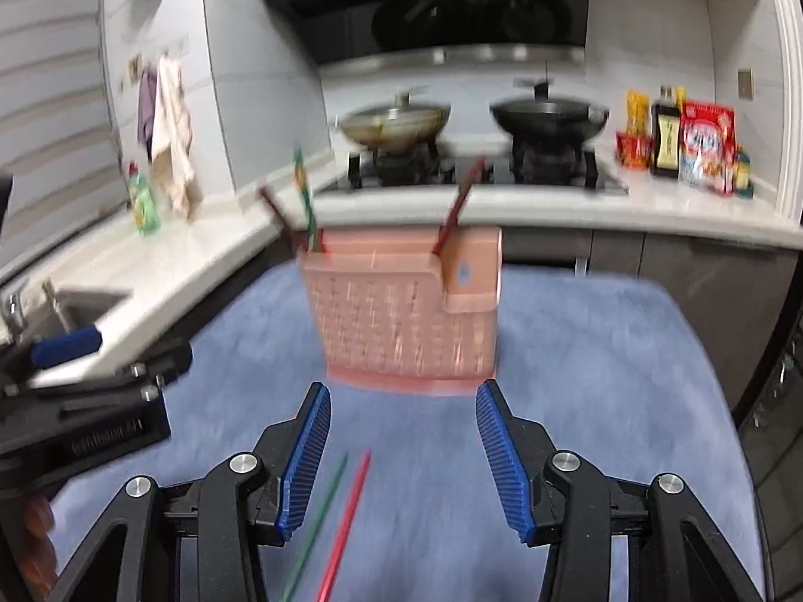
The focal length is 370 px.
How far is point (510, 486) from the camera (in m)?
0.078
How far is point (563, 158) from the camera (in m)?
0.855
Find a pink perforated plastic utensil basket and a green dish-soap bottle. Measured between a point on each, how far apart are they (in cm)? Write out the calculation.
Pink perforated plastic utensil basket: pixel (405, 318), depth: about 33.5 cm
Green dish-soap bottle: pixel (143, 205), depth: about 87.0 cm
Offset across the image: about 82.3 cm
Depth offset = 87.0 - 33.5 = 53.5 cm
Total distance = sqrt(offset across the image^2 + depth offset^2) = sqrt(82.3^2 + 53.5^2) = 98.2 cm
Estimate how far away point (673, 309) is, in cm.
43.5
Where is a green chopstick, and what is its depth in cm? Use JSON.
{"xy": [328, 495], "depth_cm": 27.6}
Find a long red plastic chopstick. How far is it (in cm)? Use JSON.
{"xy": [365, 463], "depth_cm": 30.3}
